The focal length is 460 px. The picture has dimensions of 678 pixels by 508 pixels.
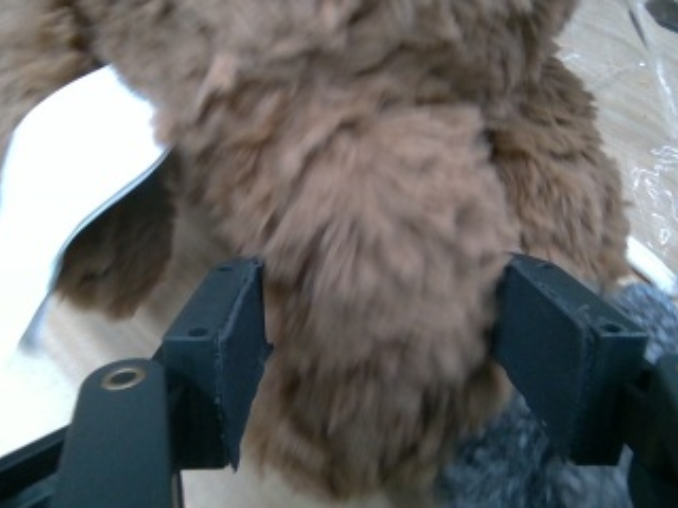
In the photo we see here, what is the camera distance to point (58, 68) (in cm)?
12.7

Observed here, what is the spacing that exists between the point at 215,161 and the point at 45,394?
0.368 feet

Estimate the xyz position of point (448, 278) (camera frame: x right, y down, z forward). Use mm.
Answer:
(22, 5, 91)

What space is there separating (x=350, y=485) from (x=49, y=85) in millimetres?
137

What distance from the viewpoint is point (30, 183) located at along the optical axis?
11.9 cm

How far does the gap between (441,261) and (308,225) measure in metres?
0.034

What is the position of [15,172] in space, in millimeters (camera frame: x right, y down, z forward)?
(-85, -21, 121)

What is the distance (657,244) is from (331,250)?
7.22 inches

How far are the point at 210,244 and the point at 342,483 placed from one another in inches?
4.54

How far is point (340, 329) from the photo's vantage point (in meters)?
0.093

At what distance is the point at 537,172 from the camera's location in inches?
4.30

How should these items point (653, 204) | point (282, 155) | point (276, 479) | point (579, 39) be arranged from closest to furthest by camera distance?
point (282, 155) → point (276, 479) → point (653, 204) → point (579, 39)

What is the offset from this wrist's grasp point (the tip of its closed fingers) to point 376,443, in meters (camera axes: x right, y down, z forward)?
(0.000, 0.041, 0.002)

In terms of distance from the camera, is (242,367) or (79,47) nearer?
(242,367)

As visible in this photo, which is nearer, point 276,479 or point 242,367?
point 242,367

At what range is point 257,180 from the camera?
0.374 ft

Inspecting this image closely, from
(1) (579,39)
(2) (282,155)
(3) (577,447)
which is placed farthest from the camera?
(1) (579,39)

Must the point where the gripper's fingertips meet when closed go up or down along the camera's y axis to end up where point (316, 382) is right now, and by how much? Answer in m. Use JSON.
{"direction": "down", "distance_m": 0.021}

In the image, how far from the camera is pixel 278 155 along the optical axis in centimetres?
11.2

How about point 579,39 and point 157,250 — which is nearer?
point 157,250

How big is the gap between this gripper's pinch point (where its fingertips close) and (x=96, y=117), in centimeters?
8.5

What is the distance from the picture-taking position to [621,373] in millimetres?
66

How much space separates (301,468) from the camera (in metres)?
0.125

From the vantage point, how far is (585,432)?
2.73 inches

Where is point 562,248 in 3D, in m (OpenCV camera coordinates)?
(0.053, -0.001, 0.109)

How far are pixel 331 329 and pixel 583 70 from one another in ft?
0.917

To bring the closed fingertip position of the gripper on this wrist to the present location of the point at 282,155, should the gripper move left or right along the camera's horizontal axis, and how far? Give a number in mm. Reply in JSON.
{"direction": "left", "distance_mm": 23}
